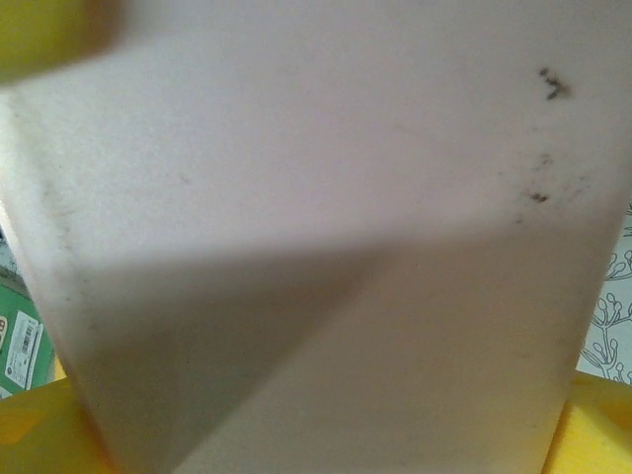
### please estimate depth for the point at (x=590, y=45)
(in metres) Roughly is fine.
~0.04 m

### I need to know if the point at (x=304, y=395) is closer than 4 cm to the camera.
No

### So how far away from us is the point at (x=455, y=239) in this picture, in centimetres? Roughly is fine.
~5 cm

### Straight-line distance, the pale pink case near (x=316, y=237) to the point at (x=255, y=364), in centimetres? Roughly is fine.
~2 cm

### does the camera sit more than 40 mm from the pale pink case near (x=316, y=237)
Yes

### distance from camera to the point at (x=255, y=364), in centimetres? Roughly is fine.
~6 cm

